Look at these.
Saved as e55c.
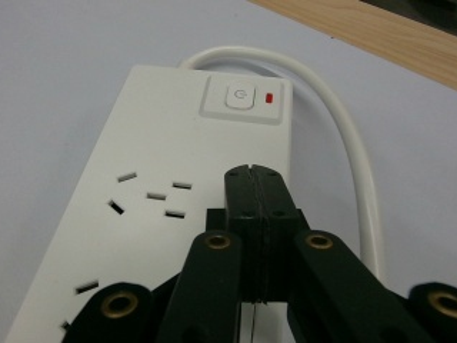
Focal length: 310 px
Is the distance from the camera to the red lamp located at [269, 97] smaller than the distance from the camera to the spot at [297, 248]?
no
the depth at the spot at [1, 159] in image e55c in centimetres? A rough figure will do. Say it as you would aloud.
sixteen centimetres
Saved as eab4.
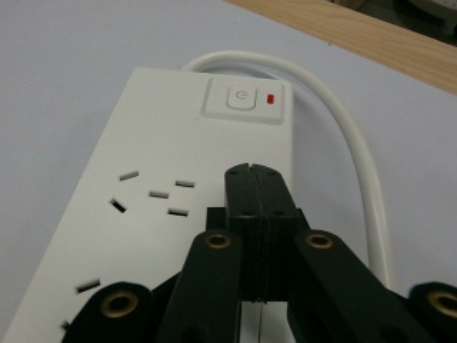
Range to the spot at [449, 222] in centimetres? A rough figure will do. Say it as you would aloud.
fourteen centimetres
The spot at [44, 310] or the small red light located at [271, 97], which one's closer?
the spot at [44, 310]
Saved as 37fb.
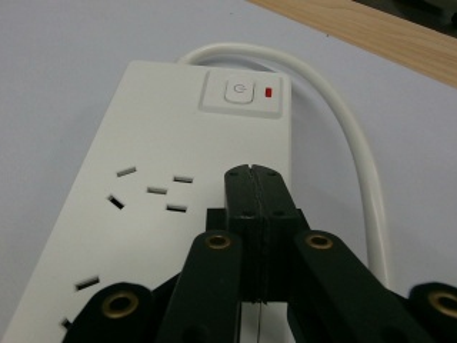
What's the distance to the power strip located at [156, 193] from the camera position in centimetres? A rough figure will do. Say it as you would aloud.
twelve centimetres
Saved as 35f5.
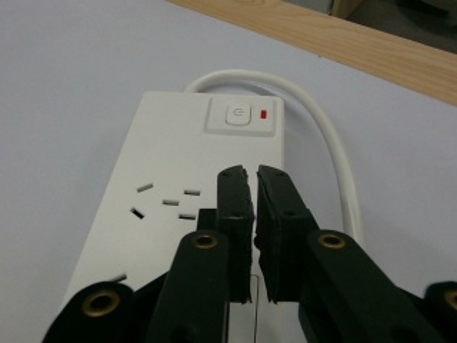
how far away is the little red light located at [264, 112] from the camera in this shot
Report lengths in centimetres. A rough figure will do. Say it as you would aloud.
seventeen centimetres
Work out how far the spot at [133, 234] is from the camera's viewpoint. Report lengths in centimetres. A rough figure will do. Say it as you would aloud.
fourteen centimetres
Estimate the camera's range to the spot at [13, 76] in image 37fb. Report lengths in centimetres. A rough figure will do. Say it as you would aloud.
nineteen centimetres
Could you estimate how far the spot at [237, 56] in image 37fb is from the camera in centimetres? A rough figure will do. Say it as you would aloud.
twenty centimetres
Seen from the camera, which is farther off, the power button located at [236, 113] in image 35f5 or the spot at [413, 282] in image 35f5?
the power button located at [236, 113] in image 35f5
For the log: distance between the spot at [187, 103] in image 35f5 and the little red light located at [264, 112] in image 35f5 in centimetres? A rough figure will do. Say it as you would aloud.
five centimetres
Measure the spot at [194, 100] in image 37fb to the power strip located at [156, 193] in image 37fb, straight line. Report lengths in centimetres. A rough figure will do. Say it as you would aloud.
five centimetres
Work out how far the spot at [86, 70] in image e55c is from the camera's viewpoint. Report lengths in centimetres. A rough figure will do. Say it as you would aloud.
twenty centimetres
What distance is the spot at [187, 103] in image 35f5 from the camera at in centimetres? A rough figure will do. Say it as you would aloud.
eighteen centimetres
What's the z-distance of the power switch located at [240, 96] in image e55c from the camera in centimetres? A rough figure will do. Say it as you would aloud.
fifteen centimetres
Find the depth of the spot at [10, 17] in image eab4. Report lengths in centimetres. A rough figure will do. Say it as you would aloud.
twenty-four centimetres
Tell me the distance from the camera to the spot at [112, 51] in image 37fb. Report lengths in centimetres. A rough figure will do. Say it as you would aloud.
twenty-one centimetres
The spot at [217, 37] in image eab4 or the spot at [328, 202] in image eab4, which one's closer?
the spot at [328, 202] in image eab4
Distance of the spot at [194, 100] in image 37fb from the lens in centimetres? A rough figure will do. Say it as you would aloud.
fifteen centimetres
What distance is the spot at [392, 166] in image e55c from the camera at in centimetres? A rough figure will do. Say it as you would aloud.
sixteen centimetres
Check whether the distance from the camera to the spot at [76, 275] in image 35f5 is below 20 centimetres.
yes
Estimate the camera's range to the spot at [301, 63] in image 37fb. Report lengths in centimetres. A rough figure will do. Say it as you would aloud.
seventeen centimetres
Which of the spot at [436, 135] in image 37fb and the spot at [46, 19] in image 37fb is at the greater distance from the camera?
the spot at [46, 19] in image 37fb
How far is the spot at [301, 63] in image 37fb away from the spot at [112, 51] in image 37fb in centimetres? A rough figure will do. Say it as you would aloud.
thirteen centimetres
